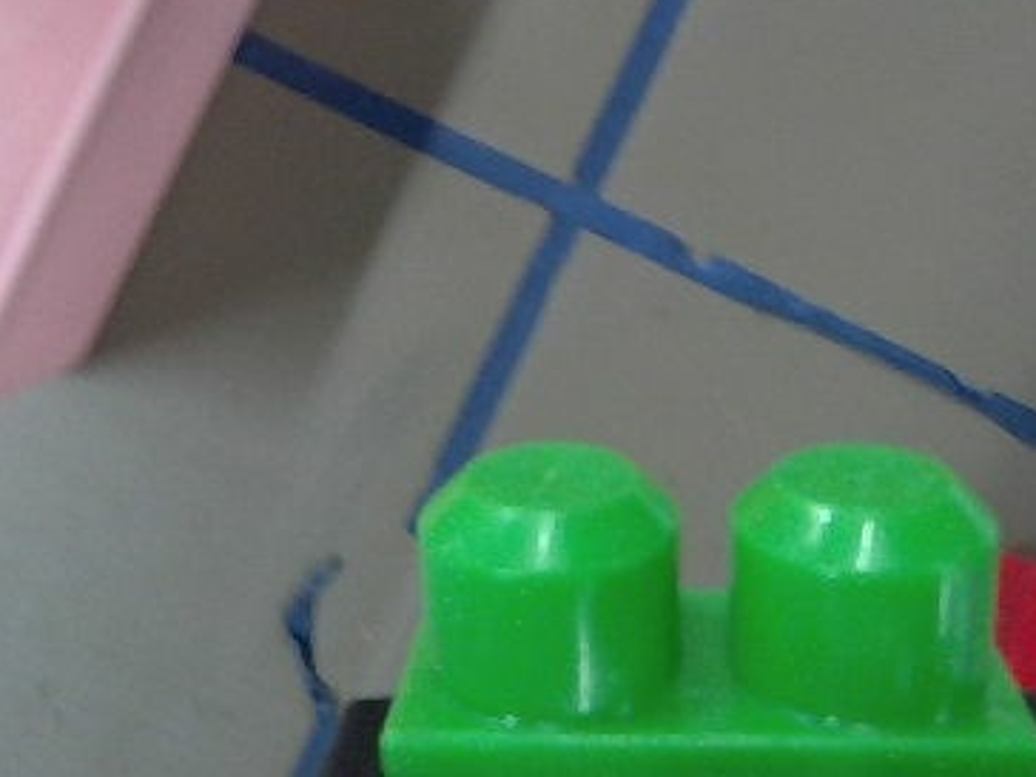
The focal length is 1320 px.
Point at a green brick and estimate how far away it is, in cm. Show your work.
Location: (789, 764)
Edge pixels: (397, 703), (1020, 703)
Apparent span = 1020 − 397 = 623 px
True span ≈ 6.6 cm
Distance from the camera = focal length × true span ÷ apparent span = 1320 × 6.6 ÷ 623 = 14.0 cm
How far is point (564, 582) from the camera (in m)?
0.132
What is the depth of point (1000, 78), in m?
0.385
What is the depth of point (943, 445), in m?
0.381
